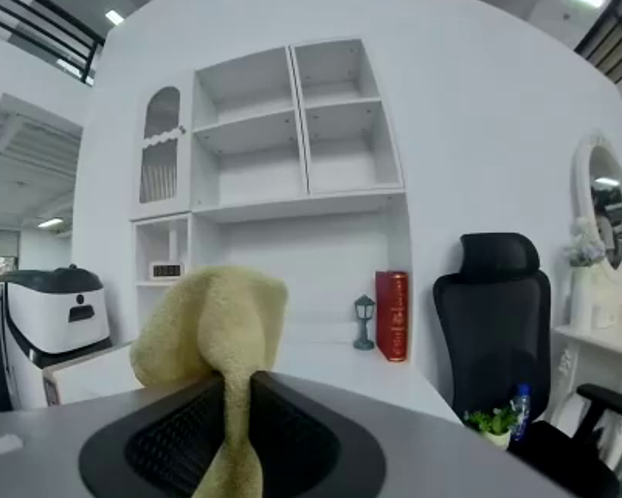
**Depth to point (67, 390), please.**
around 34.3 centimetres

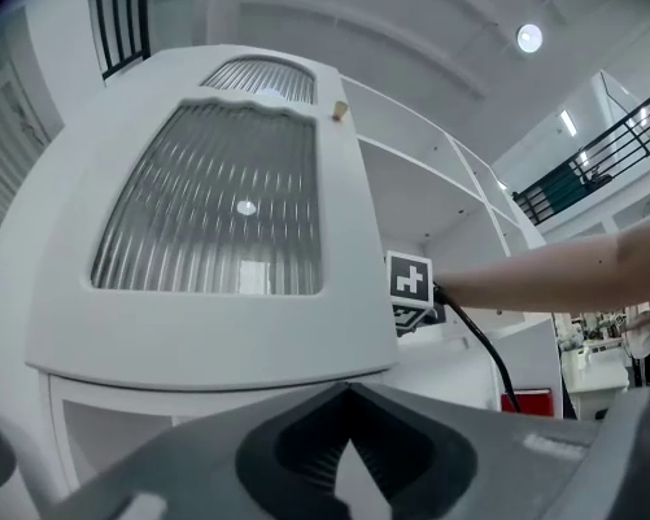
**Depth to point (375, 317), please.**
around 14.6 centimetres

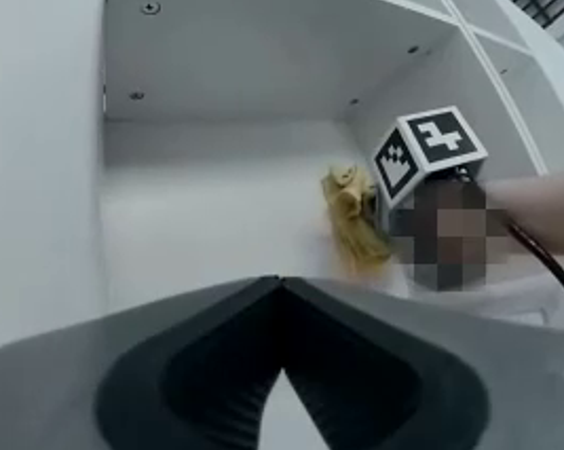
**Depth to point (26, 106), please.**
around 8.9 centimetres

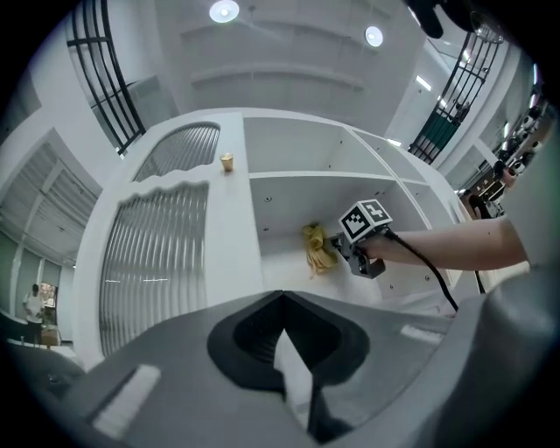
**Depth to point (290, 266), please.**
around 38.7 centimetres

